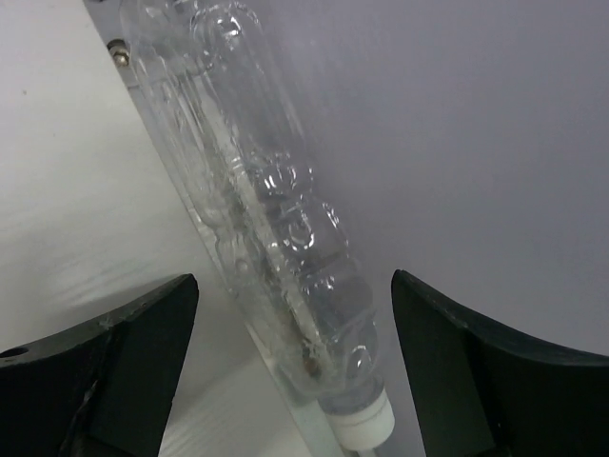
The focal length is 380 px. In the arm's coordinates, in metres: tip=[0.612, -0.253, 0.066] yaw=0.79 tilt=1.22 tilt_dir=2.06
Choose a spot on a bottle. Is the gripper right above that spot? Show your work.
Bottle: at (207, 76)
Spot straight below the gripper: (250, 286)
Error right in the image ≈ -0.027 m
Error up in the image ≈ 0.097 m
Image right, in the arm's axes = (cos(yaw), sin(yaw)) = (cos(0.79), sin(0.79)) = (0.704, 0.710)
Image up, in the arm's axes = (-sin(yaw), cos(yaw)) = (-0.710, 0.704)
Move = error right * image right + error up * image up = -0.027 * (0.704, 0.710) + 0.097 * (-0.710, 0.704) = (-0.088, 0.049) m
Goal = tip + move = (0.612, -0.253) + (-0.088, 0.049) = (0.524, -0.204) m
Distance to move = sqrt((-0.088)^2 + 0.049^2) = 0.101 m
Lined up (within 0.02 m)? 0.101 >= 0.02, so no
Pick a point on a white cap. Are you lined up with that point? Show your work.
White cap: at (363, 430)
Spot straight below the gripper: (250, 286)
Error right in the image ≈ 0.048 m
Error up in the image ≈ -0.065 m
Image right, in the arm's axes = (cos(yaw), sin(yaw)) = (cos(0.79), sin(0.79)) = (0.704, 0.710)
Image up, in the arm's axes = (-sin(yaw), cos(yaw)) = (-0.710, 0.704)
Move = error right * image right + error up * image up = 0.048 * (0.704, 0.710) + (-0.065) * (-0.710, 0.704) = (0.080, -0.012) m
Goal = tip + move = (0.612, -0.253) + (0.080, -0.012) = (0.692, -0.265) m
Distance to move = sqrt(0.080^2 + (-0.012)^2) = 0.081 m
Lined up (within 0.02 m)? 0.081 >= 0.02, so no
